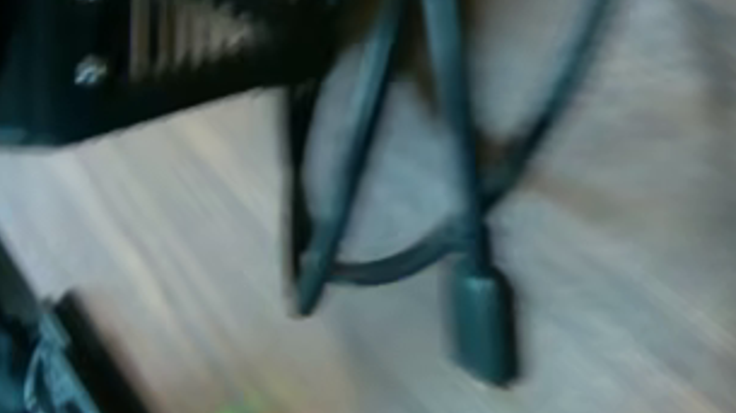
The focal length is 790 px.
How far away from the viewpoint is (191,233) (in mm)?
373

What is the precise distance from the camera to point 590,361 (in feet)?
0.639

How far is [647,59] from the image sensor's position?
162mm

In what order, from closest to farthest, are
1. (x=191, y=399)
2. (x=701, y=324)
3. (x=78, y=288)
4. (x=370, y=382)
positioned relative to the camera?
(x=701, y=324), (x=370, y=382), (x=191, y=399), (x=78, y=288)

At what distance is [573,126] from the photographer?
18.3 cm

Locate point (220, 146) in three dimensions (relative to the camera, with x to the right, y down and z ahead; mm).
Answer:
(-59, -25, 331)

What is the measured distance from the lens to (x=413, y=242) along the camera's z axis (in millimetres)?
242

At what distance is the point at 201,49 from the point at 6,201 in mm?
493

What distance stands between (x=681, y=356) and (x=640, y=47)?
0.231 feet

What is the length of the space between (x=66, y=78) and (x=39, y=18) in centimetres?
1.5

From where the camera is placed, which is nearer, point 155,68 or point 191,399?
point 155,68

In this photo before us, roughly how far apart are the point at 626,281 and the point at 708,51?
0.189ft

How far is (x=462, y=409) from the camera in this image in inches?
9.53

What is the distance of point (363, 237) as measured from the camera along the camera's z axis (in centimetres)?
26.3

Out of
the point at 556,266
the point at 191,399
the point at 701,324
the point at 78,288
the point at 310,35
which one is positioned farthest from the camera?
the point at 78,288

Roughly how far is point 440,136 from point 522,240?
0.127 ft

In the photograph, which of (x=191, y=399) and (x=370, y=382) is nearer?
(x=370, y=382)

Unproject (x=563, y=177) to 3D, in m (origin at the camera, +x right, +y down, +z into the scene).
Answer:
(0.048, -0.007, 0.188)

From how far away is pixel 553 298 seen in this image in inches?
7.88

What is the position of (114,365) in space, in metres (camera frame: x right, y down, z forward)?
(-0.157, 0.100, 0.516)

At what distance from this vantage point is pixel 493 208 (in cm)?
21.0

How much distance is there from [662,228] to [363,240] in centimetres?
11.6

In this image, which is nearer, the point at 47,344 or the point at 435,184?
the point at 435,184
